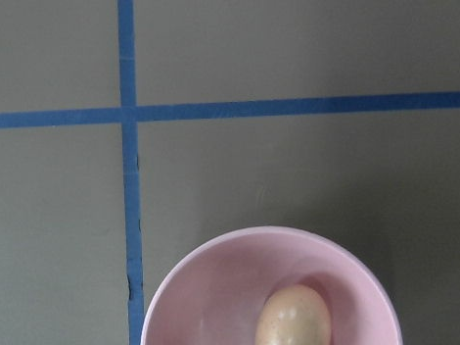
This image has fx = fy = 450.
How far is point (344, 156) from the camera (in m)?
0.277
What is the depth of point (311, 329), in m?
0.251
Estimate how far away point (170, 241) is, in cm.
28.8
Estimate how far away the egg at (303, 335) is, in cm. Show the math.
Real size ≈ 4.2 cm
Edge pixels: (255, 335), (330, 335)
Size in the image = 330 − 255 = 75 px
Distance = focal length × real size ÷ size in the image = 450 × 4.2 ÷ 75 = 25.2 cm
